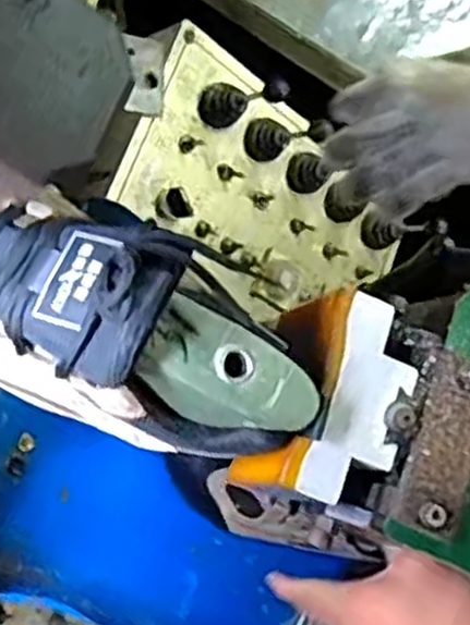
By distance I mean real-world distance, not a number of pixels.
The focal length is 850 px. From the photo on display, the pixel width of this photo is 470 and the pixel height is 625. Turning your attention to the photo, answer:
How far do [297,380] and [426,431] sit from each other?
0.077m

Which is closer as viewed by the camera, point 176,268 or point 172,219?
point 176,268

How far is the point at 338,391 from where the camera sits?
16.06 inches

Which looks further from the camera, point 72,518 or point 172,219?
point 172,219

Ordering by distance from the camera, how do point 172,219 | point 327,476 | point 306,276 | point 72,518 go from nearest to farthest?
point 327,476
point 72,518
point 172,219
point 306,276

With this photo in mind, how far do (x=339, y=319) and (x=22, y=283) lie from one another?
15.2 centimetres

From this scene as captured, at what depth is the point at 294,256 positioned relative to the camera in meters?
0.833

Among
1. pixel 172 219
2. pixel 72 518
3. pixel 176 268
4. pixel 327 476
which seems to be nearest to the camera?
pixel 176 268

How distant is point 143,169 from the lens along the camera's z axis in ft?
2.374

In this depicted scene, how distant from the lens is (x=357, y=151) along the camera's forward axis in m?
0.532

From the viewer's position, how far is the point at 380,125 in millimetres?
524

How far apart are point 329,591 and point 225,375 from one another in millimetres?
298

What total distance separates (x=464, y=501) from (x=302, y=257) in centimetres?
45.5

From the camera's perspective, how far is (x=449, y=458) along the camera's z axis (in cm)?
41.2

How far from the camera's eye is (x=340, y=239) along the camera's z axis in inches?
33.98

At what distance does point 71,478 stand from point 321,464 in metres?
0.272

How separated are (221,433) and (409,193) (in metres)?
0.228

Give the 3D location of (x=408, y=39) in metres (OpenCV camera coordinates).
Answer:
(0.175, -0.279, 0.877)

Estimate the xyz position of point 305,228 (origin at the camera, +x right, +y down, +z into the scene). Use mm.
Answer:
(68, -83, 836)

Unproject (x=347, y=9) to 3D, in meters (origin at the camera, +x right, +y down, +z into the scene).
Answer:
(0.113, -0.310, 0.870)

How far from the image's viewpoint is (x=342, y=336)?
403mm

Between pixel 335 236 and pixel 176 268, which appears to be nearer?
pixel 176 268

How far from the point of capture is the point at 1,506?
0.578m
